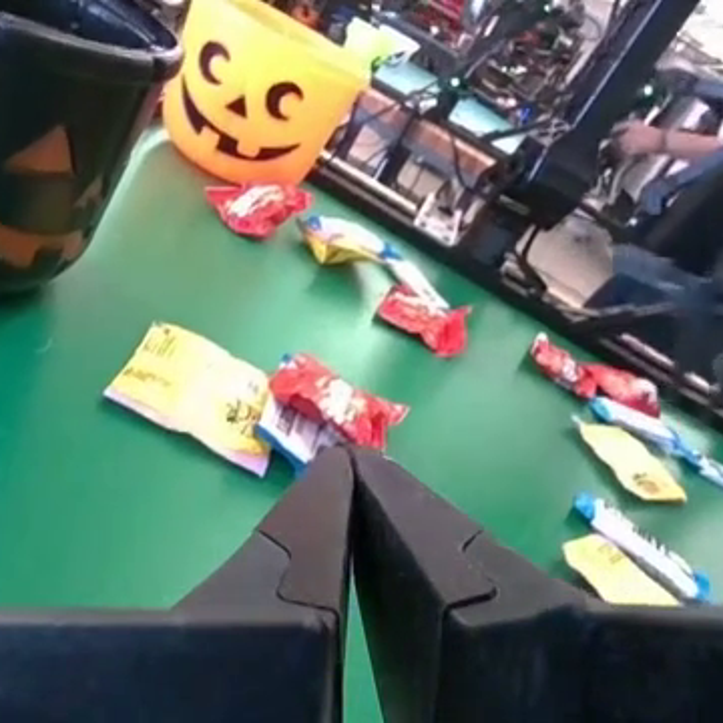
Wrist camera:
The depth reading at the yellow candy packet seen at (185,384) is 0.322 metres.
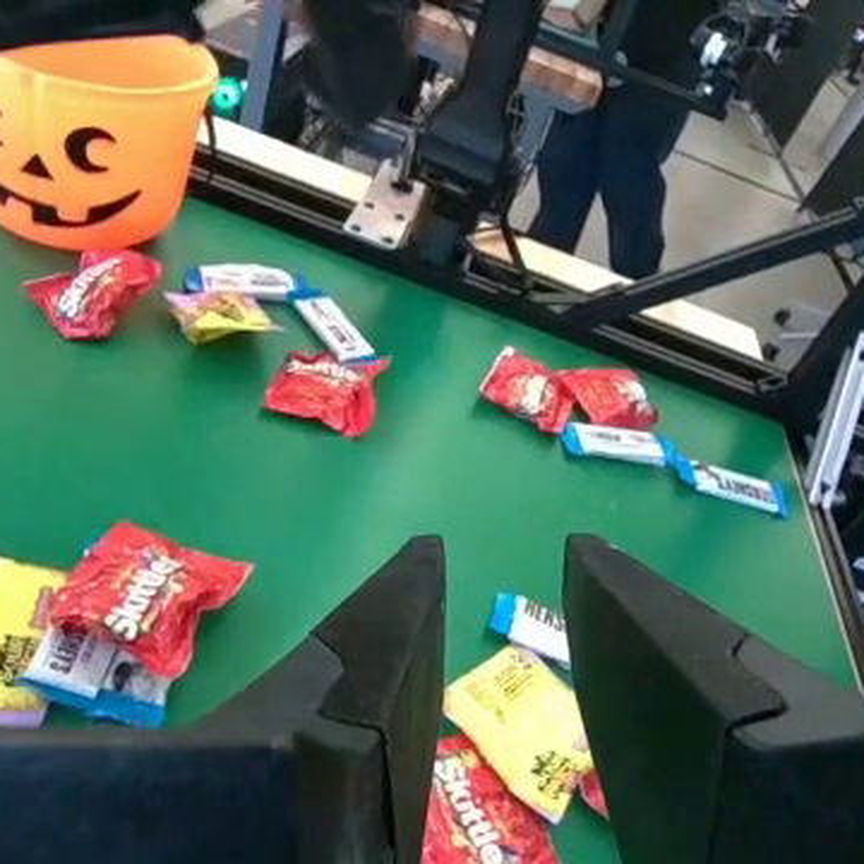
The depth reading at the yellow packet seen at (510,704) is 0.390 metres.
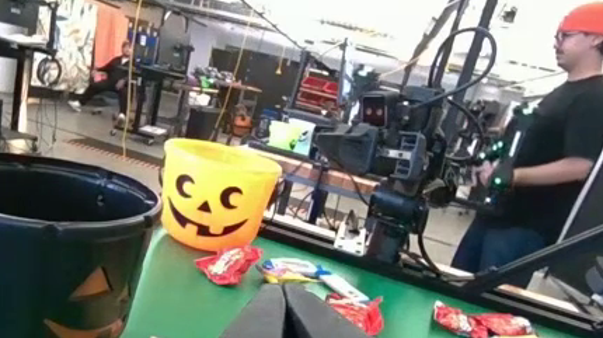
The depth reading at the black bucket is 0.267 metres.
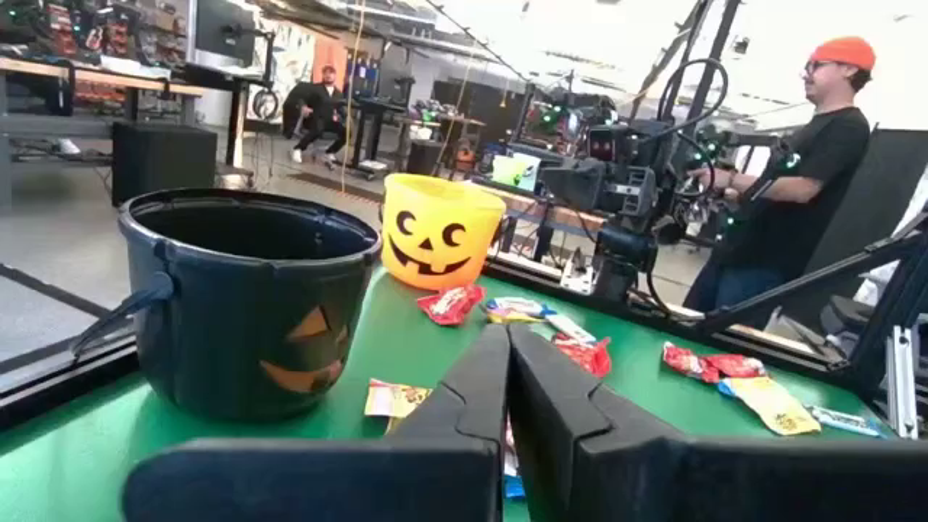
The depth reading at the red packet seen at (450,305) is 0.577 metres.
